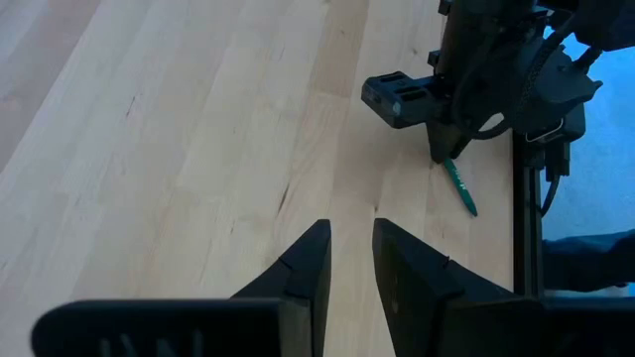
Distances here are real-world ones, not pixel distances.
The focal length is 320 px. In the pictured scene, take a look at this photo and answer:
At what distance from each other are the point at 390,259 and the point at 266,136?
9.99 inches

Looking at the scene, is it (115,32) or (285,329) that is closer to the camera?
(285,329)

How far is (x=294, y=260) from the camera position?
0.075m

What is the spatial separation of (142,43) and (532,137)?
42.0 centimetres

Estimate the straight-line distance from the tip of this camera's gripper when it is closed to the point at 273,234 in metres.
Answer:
0.189

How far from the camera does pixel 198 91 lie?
32.3 centimetres

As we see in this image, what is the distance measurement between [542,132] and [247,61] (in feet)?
1.032

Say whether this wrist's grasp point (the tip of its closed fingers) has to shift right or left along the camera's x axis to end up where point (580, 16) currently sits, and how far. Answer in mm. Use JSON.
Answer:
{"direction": "right", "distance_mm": 131}

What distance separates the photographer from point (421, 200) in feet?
1.048

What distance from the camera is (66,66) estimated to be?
31.1cm

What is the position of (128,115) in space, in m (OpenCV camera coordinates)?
(-0.184, -0.064, 0.305)

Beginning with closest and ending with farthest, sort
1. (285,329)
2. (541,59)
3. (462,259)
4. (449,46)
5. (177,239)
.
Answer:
1. (285,329)
2. (541,59)
3. (449,46)
4. (177,239)
5. (462,259)

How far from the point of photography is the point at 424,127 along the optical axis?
34.7 cm

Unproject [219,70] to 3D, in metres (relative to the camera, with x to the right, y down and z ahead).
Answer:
(-0.105, -0.116, 0.334)

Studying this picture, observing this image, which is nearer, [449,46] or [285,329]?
[285,329]

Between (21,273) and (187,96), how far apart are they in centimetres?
20.0

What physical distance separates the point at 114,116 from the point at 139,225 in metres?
0.111

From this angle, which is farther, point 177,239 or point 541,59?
point 177,239

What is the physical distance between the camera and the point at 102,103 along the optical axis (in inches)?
12.01

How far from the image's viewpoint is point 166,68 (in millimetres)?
326

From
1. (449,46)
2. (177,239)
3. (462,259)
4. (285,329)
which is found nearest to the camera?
(285,329)

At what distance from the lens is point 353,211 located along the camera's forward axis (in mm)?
306

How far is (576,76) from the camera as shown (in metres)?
0.222

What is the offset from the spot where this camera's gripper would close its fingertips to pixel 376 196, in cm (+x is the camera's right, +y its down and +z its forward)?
(4.5, -0.4, 20.5)

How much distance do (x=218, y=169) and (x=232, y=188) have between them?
2.4 centimetres

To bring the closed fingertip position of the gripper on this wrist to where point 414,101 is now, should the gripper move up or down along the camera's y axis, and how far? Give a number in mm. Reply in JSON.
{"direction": "up", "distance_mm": 79}

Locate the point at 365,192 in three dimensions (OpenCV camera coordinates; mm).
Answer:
(44, 11, 314)
